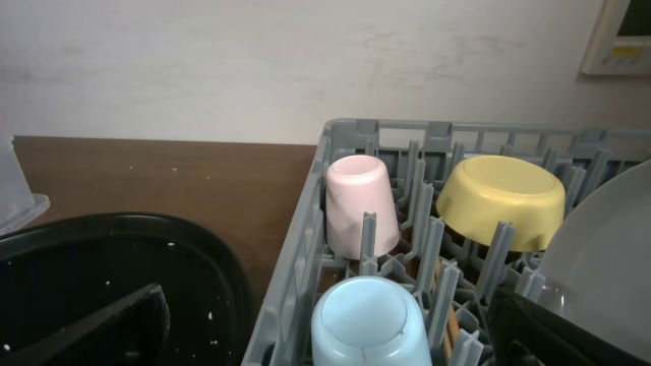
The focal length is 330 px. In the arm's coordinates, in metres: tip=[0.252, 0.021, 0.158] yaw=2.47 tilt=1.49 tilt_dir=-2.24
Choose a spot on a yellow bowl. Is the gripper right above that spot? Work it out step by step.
Yellow bowl: at (500, 188)
Spot straight below the gripper: below the picture
Gap right in the picture: about 0.158 m
Gap up in the picture: about 0.190 m
Picture right, in the arm's axes = (cos(yaw), sin(yaw)) = (cos(2.47), sin(2.47)) = (-0.783, 0.622)
Picture up, in the arm's axes = (-sin(yaw), cos(yaw)) = (-0.622, -0.783)
Move = gap right * picture right + gap up * picture up = 0.158 * (-0.783, 0.622) + 0.190 * (-0.622, -0.783) = (-0.242, -0.050) m
New position = tip + move = (0.252, 0.021) + (-0.242, -0.050) = (0.010, -0.029) m
Length of the move = sqrt((-0.242)^2 + (-0.050)^2) = 0.247 m
Lined up (within 0.02 m)? 0.247 >= 0.02, so no
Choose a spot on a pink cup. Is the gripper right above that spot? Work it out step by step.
Pink cup: at (358, 186)
Spot straight below the gripper: below the picture
Gap right in the picture: about 0.031 m
Gap up in the picture: about 0.193 m
Picture right, in the arm's axes = (cos(yaw), sin(yaw)) = (cos(2.47), sin(2.47)) = (-0.783, 0.622)
Picture up, in the arm's axes = (-sin(yaw), cos(yaw)) = (-0.622, -0.783)
Move = gap right * picture right + gap up * picture up = 0.031 * (-0.783, 0.622) + 0.193 * (-0.622, -0.783) = (-0.144, -0.132) m
New position = tip + move = (0.252, 0.021) + (-0.144, -0.132) = (0.108, -0.111) m
Length of the move = sqrt((-0.144)^2 + (-0.132)^2) = 0.195 m
Lined up (within 0.02 m)? 0.195 >= 0.02, so no
